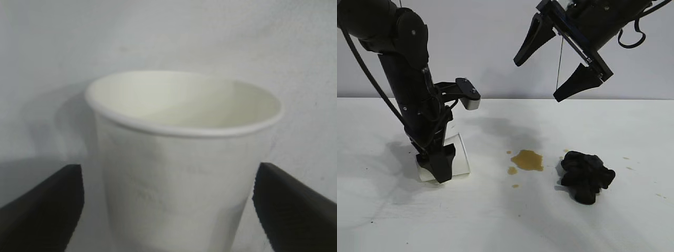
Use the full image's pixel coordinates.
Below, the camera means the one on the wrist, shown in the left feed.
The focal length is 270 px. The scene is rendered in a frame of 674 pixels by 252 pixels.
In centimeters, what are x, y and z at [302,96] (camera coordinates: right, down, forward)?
(6.3, -1.1, 13.3)

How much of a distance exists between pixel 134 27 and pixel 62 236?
9.3cm

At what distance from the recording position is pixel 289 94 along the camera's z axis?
0.434ft

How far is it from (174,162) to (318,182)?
0.346 feet

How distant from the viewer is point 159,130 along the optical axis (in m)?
0.071

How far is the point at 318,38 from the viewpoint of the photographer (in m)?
0.126

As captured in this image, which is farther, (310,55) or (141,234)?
(310,55)

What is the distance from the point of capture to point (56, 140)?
14.2cm

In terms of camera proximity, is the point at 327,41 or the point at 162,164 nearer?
the point at 162,164

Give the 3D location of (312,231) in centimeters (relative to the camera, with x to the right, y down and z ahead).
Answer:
(4.1, 3.3, 8.0)

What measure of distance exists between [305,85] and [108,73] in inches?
3.73

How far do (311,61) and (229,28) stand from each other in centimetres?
4.2

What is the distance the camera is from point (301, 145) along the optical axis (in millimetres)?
139

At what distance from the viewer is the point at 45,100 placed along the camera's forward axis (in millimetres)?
136

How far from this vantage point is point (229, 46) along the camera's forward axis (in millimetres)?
128

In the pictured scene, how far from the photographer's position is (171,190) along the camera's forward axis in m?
0.079
